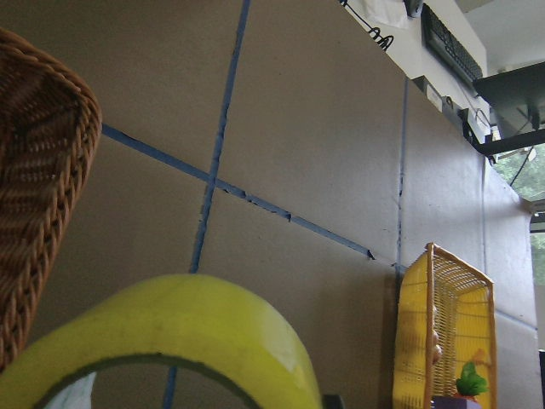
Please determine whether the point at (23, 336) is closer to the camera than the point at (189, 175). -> Yes.
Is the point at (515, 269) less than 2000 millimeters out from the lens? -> Yes.
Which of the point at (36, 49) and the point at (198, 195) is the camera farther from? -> point at (198, 195)
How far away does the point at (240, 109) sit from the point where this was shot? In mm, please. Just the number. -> 476
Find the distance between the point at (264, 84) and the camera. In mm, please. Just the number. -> 511
